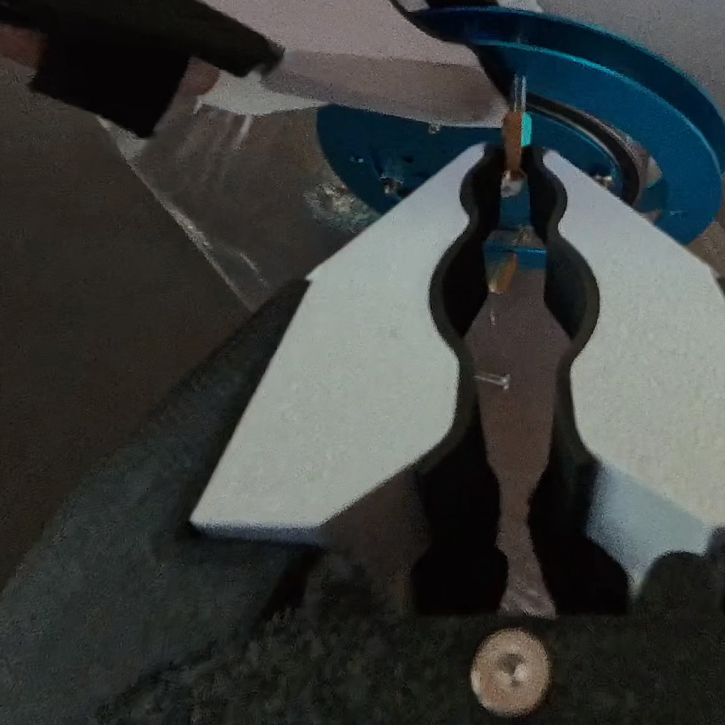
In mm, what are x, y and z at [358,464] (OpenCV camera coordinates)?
(1, 10, 75)

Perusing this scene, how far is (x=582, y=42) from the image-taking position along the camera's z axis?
131 millimetres

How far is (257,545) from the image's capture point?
7.2 cm

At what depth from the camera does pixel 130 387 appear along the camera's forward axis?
0.231 m

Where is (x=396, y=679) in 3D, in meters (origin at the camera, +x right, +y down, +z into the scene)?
(0.004, 0.023, 0.056)

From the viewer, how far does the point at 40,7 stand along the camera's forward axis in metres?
0.099

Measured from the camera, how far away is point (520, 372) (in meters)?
0.242

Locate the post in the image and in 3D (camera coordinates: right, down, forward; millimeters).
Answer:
[511, 131], at (32, -50, 133)

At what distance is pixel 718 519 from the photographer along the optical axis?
0.203 feet

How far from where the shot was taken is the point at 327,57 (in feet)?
0.385

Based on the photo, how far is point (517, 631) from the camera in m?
0.057
